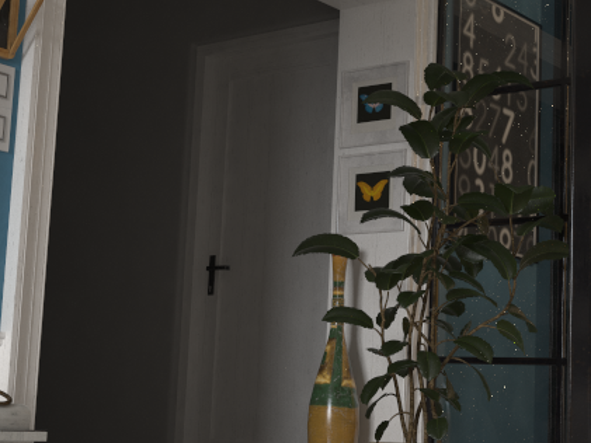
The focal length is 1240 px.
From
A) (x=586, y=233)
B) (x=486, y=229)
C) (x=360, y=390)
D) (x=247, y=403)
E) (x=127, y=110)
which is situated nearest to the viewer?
(x=586, y=233)

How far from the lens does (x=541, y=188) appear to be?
4.79 metres

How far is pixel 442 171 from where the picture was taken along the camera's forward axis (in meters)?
5.42

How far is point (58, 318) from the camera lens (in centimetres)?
702

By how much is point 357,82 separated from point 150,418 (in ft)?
6.99

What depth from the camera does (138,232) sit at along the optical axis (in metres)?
6.71

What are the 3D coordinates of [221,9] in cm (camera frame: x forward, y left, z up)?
(655, 39, 112)

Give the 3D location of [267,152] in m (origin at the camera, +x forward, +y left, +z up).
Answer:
(6.38, 0.14, 0.36)

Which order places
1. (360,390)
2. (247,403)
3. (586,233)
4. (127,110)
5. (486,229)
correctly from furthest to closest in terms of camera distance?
(127,110) > (247,403) > (360,390) > (486,229) > (586,233)

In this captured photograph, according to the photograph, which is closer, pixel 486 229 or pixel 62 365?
pixel 486 229

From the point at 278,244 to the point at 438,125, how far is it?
5.27 ft

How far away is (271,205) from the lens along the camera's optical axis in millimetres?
6303

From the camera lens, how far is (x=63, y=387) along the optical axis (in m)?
6.91

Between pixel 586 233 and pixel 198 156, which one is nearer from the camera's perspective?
pixel 586 233

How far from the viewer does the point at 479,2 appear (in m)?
5.42

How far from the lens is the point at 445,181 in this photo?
17.7ft

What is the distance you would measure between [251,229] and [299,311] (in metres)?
0.55

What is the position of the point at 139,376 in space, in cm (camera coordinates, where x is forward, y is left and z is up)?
(655, 82, -82)

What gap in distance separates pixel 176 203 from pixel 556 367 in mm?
2425

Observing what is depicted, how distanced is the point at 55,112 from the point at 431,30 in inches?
87.0

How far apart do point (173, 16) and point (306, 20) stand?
95 cm

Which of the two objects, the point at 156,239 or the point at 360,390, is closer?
the point at 360,390

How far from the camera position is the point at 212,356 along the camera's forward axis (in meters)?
6.39
